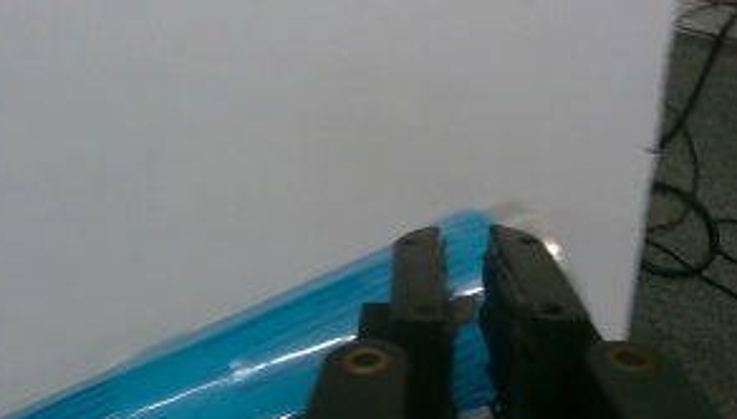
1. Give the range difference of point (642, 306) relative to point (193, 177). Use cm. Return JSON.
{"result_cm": 60.3}
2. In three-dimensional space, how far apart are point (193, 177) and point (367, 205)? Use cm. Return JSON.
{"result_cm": 7.4}
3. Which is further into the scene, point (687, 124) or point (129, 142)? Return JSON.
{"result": "point (687, 124)"}
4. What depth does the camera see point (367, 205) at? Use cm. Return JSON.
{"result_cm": 22.1}
